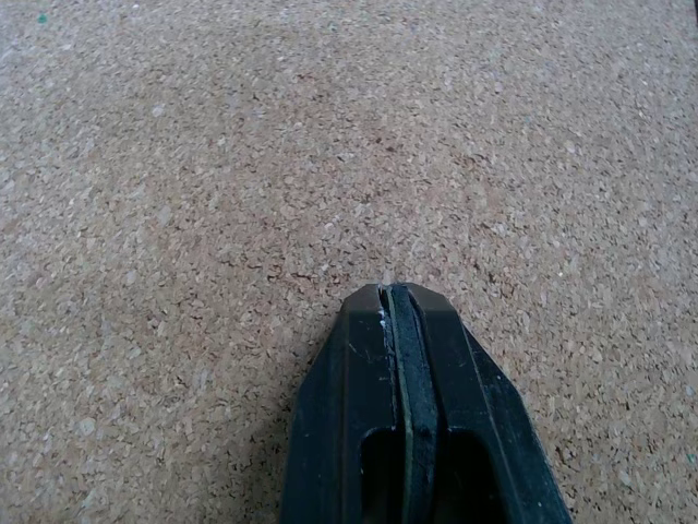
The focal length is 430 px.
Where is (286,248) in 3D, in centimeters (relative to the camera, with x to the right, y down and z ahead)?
(-1.6, -0.4, 11.0)

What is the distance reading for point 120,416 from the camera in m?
0.09

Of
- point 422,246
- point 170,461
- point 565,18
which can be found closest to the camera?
point 170,461

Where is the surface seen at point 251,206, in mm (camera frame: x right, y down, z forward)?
(-26, -15, 116)

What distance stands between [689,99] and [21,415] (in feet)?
0.68

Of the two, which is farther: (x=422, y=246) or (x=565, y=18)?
(x=565, y=18)

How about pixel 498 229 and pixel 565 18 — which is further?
pixel 565 18

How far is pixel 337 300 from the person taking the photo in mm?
105

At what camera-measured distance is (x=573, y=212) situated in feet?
0.39

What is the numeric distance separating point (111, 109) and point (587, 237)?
14.3cm

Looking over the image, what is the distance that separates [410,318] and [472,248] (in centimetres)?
4.1

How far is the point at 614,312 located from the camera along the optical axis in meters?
0.11

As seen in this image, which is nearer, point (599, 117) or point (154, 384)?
point (154, 384)

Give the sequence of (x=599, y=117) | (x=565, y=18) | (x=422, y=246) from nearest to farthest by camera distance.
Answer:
(x=422, y=246), (x=599, y=117), (x=565, y=18)

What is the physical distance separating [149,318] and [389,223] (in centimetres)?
6.4

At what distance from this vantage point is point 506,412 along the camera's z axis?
6.2 cm

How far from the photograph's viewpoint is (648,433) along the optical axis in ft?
0.31

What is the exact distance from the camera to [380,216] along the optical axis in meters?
0.12

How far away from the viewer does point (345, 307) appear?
0.08 m

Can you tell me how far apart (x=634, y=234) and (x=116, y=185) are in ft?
0.47

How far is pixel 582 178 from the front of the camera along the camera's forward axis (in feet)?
0.40

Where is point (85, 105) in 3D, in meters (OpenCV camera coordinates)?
(-0.081, -0.048, 0.130)

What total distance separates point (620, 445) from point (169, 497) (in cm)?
9.6
